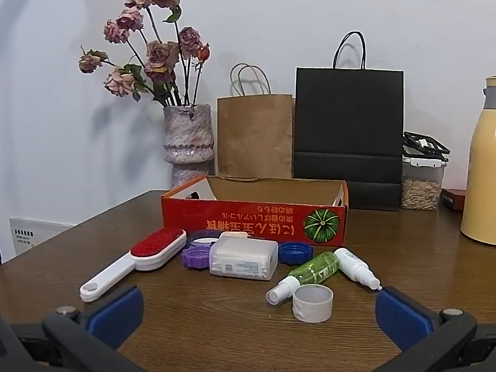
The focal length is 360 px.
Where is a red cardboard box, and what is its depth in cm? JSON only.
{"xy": [282, 210], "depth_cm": 58.8}
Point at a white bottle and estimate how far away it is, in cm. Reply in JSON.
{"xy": [354, 268], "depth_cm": 45.6}
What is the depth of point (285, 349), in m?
0.327
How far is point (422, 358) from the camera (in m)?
0.066
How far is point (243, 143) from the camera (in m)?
0.901
